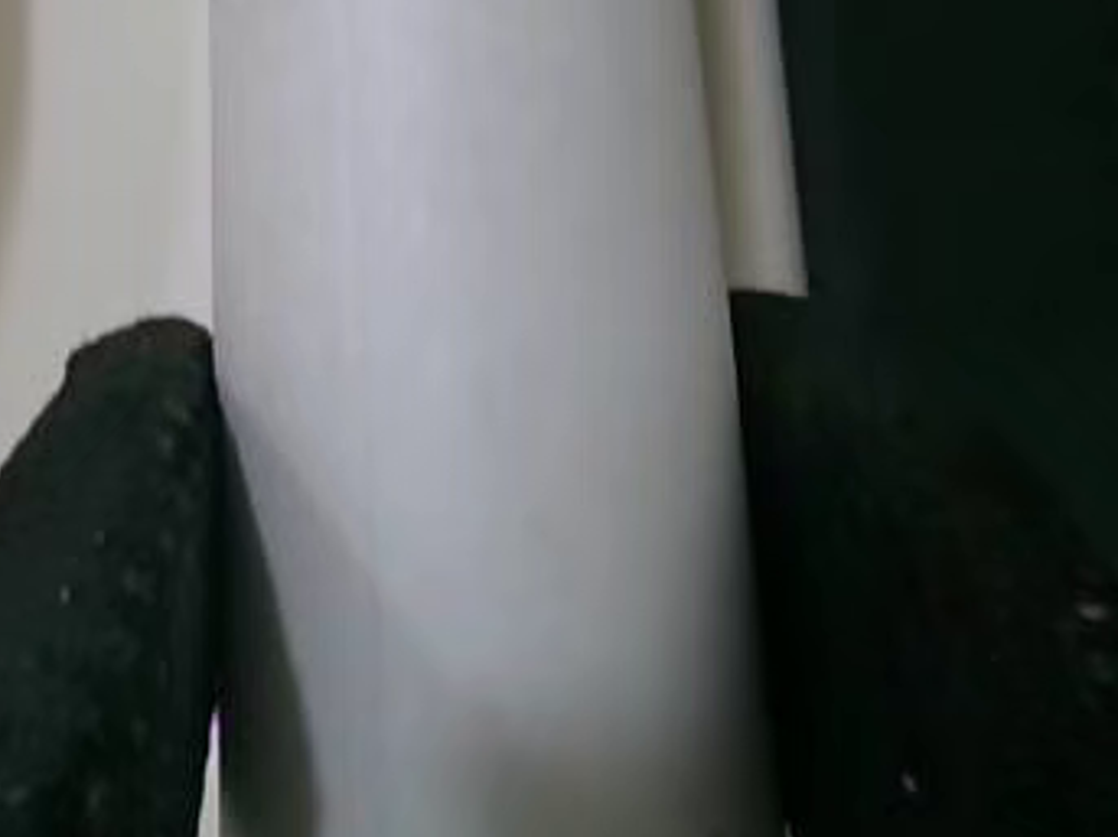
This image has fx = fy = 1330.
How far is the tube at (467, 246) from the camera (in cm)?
8.5
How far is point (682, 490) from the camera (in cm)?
7.8
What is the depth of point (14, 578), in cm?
6.7
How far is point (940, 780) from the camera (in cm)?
6.4
